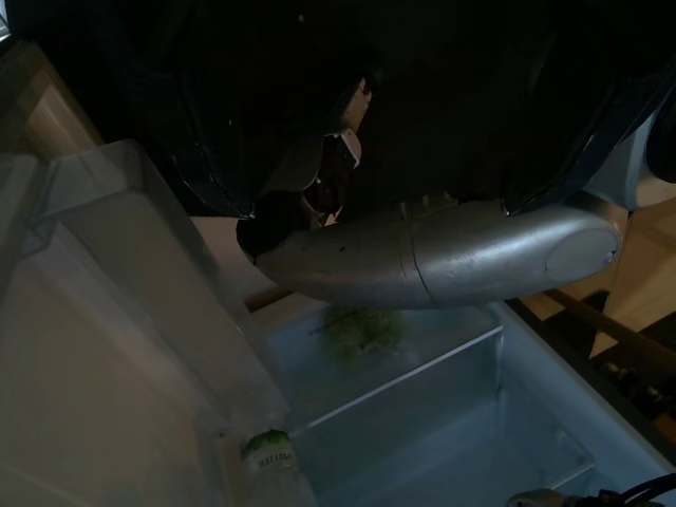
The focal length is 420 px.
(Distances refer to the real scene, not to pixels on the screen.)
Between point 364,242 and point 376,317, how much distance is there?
42.6 centimetres

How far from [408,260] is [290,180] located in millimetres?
218

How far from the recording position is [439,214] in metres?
0.344

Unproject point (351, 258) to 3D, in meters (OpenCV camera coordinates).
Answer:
(0.010, -0.003, 0.375)

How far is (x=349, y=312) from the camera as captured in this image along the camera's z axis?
801mm

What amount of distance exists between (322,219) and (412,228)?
0.183 m

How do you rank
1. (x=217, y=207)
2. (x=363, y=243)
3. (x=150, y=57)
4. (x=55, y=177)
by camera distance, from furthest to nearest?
1. (x=363, y=243)
2. (x=55, y=177)
3. (x=217, y=207)
4. (x=150, y=57)

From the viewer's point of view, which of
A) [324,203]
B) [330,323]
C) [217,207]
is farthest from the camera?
[330,323]

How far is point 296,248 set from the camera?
1.383ft

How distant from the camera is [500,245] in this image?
0.316 m

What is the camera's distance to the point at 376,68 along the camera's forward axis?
66.2cm

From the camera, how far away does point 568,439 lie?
21.09 inches

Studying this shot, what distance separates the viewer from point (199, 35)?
66 millimetres

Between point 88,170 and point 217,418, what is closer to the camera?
point 88,170

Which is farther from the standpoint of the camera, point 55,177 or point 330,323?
point 330,323

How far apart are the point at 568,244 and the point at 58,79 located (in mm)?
608

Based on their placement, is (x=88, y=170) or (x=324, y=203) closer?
(x=88, y=170)

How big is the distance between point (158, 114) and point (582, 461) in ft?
2.040

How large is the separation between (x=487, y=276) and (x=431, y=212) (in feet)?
0.224

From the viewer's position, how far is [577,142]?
79mm

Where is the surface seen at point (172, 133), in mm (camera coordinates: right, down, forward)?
(-30, -23, 75)

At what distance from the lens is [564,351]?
49.3cm

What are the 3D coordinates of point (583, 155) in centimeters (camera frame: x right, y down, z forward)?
(4.7, -2.1, 8.1)
